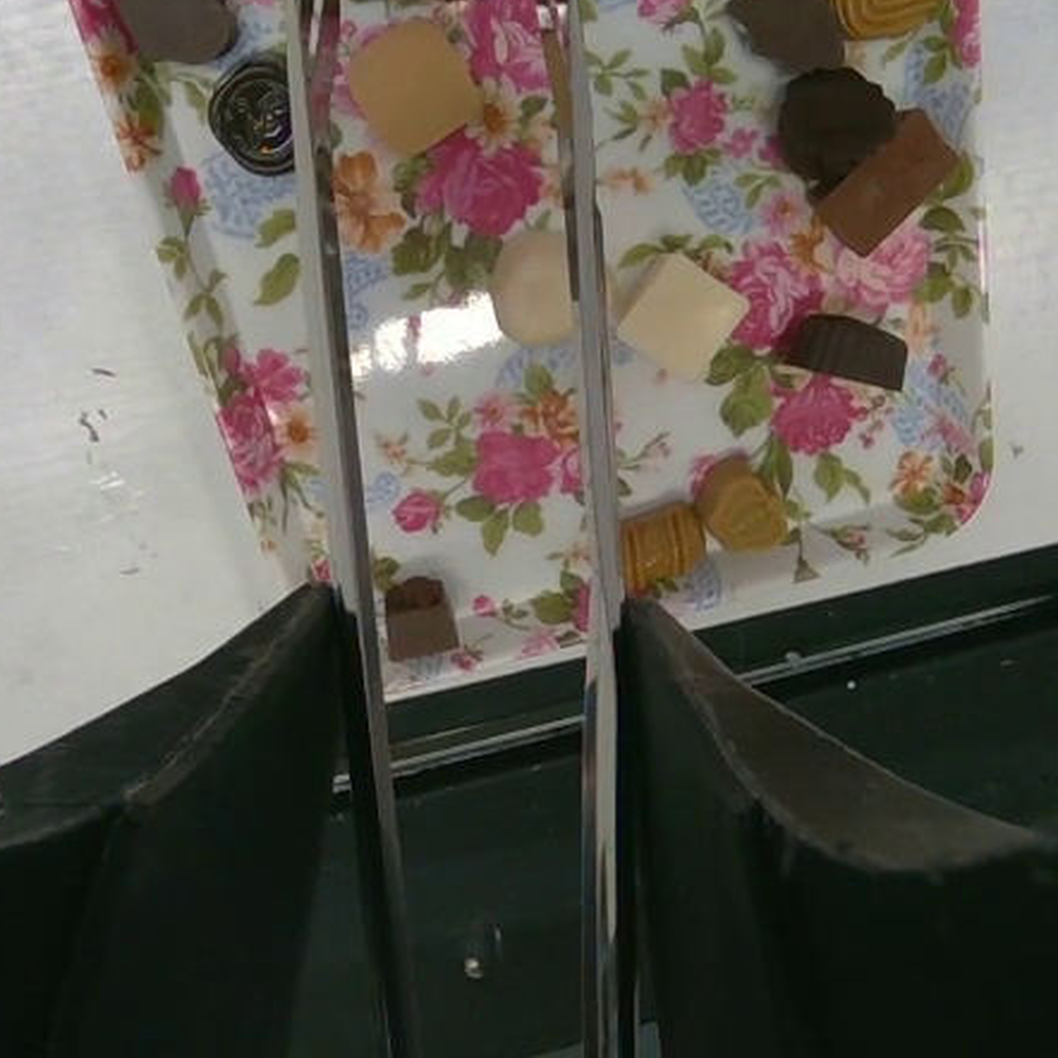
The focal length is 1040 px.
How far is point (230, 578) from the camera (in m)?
0.306
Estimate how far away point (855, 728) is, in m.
0.364
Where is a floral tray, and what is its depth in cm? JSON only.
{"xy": [877, 458], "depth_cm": 32.1}
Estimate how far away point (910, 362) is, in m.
0.310
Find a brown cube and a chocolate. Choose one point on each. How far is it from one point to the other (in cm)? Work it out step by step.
Brown cube: pixel (913, 161), depth ≈ 27.1 cm
Chocolate: pixel (786, 17), depth ≈ 25.5 cm
Gap across the image ≈ 4.8 cm
Depth gap = 27.1 - 25.5 = 1.6 cm
Straight-line distance = √(gap across the image² + depth gap²) = √(4.8² + 1.6²) = 5.1 cm
